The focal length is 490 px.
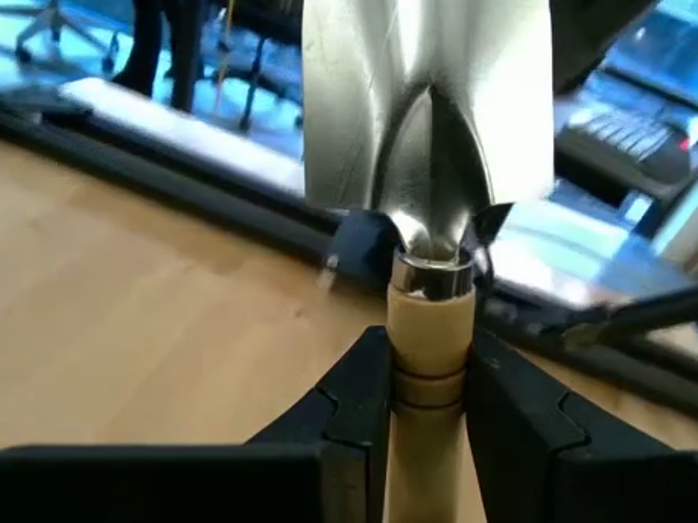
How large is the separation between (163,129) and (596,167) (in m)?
0.622

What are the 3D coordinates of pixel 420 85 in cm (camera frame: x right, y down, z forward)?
(1.2, -3.0, 8.3)

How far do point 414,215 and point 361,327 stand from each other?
291mm

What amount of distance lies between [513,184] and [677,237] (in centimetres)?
347.9

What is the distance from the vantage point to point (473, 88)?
0.084m

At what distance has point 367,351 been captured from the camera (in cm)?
9.1

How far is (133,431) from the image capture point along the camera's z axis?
25.6cm

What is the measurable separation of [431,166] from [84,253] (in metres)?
0.328

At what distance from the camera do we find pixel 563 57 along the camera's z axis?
105mm

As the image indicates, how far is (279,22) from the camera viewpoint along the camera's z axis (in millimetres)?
2389

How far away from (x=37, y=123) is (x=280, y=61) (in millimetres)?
2639

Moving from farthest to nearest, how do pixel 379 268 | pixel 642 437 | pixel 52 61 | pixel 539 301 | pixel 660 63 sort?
pixel 660 63, pixel 52 61, pixel 539 301, pixel 379 268, pixel 642 437

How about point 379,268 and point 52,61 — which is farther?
point 52,61

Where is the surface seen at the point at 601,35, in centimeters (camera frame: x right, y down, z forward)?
(5.6, -5.1, 10.6)

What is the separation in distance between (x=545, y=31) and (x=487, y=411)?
68mm

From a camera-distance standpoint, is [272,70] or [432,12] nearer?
[432,12]

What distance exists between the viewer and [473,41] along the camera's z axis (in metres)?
0.083

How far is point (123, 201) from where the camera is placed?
16.04 inches

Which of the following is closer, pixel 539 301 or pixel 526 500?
pixel 526 500

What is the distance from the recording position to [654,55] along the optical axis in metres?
2.781

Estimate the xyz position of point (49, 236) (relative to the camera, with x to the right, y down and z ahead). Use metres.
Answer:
(-0.206, -0.017, 0.350)

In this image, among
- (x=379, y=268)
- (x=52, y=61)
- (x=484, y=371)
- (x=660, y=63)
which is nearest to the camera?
(x=484, y=371)

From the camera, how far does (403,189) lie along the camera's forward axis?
85 mm
